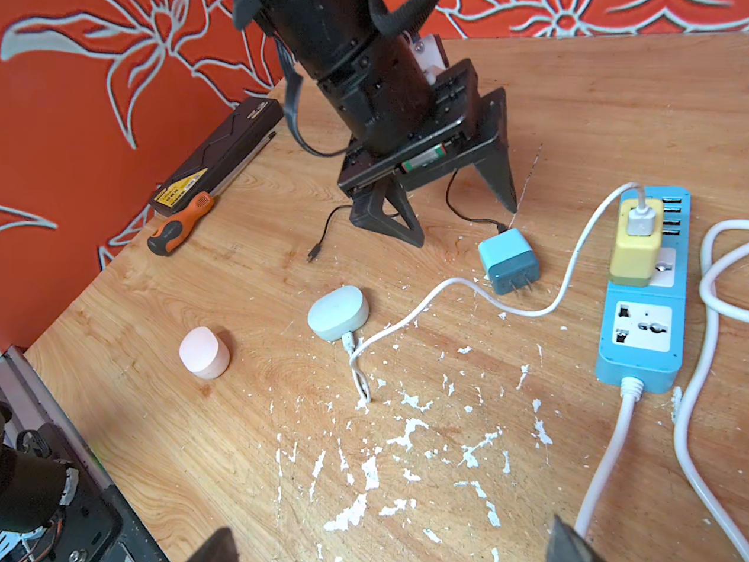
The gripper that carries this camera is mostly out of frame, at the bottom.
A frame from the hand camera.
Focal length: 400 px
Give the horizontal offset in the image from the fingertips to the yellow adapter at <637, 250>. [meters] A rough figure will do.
0.16 m right

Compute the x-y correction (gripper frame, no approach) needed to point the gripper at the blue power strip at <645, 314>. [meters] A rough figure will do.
0.18 m right, 0.03 m down

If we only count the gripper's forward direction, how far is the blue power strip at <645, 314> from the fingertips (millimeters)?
About 194 mm

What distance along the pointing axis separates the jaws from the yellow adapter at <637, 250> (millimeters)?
About 194 mm

